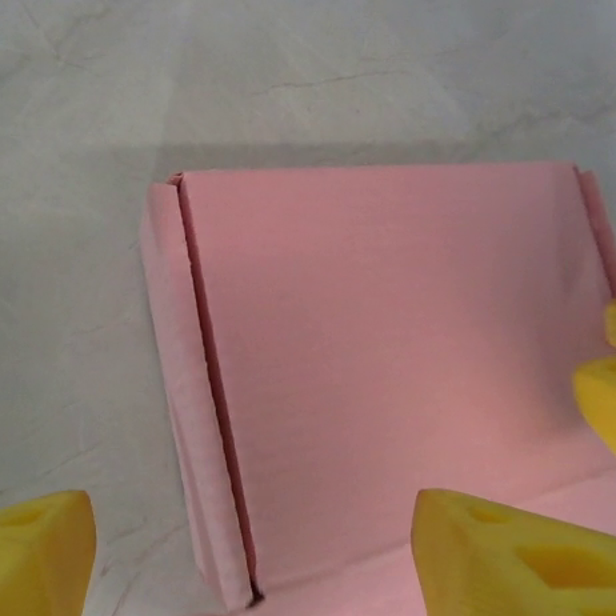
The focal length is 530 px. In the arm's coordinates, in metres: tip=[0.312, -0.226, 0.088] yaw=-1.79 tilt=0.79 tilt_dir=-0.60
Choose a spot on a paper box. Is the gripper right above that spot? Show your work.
Paper box: at (390, 387)
Where the gripper would land: (211, 509)
Offset right in the image ≈ 0.047 m
Offset up in the image ≈ 0.029 m
Image right, in the arm's axes = (cos(yaw), sin(yaw)) = (cos(-1.79), sin(-1.79)) = (-0.217, -0.976)
Image up, in the arm's axes = (-sin(yaw), cos(yaw)) = (0.976, -0.217)
Move = offset right × image right + offset up × image up = 0.047 × (-0.217, -0.976) + 0.029 × (0.976, -0.217) = (0.018, -0.052) m
Target = tip + move = (0.312, -0.226) + (0.018, -0.052) = (0.330, -0.278) m
Distance to move = √(0.018² + (-0.052)²) = 0.055 m
Lined up (within 0.02 m)? 0.055 ≥ 0.02, so no
